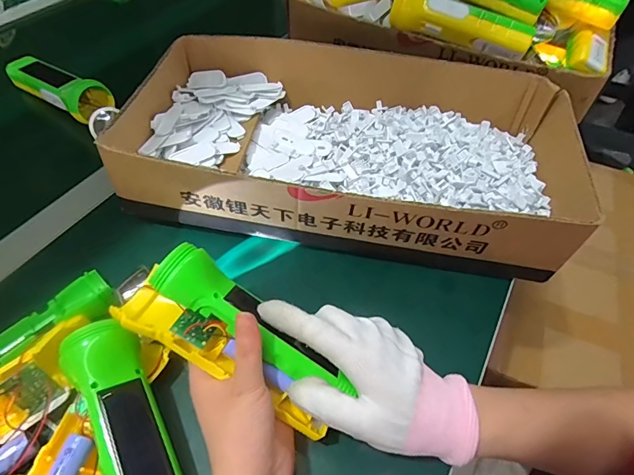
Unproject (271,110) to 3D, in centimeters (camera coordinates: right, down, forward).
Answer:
(-5.6, -15.6, 49.6)

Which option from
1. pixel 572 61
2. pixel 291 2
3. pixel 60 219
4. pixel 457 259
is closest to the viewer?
pixel 457 259

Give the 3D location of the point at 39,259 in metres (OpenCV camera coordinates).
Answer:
(-0.268, 0.021, 0.392)

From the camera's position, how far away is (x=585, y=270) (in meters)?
0.662

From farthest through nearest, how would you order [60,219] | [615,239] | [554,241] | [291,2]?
[615,239] > [291,2] > [60,219] > [554,241]

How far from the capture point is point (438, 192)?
0.394 metres

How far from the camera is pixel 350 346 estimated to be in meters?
0.264

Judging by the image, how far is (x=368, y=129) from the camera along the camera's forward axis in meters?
0.470

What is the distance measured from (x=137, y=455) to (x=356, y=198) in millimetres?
231

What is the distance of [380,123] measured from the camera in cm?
46.8

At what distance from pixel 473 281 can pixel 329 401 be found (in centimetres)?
19.7

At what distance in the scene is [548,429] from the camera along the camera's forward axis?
10.31 inches

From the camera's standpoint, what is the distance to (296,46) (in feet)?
1.530

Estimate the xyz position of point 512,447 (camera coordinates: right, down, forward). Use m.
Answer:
(0.124, 0.134, 0.259)

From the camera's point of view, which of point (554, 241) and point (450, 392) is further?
point (554, 241)

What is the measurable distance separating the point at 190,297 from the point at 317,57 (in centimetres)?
33.3

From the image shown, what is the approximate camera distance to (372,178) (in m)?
0.431

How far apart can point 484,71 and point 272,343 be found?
37.9cm

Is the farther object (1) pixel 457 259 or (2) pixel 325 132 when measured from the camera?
(2) pixel 325 132

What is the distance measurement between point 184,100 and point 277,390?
1.127 ft

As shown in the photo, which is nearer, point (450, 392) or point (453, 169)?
point (450, 392)

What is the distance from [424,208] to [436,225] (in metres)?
0.023

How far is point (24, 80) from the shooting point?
52.6 centimetres
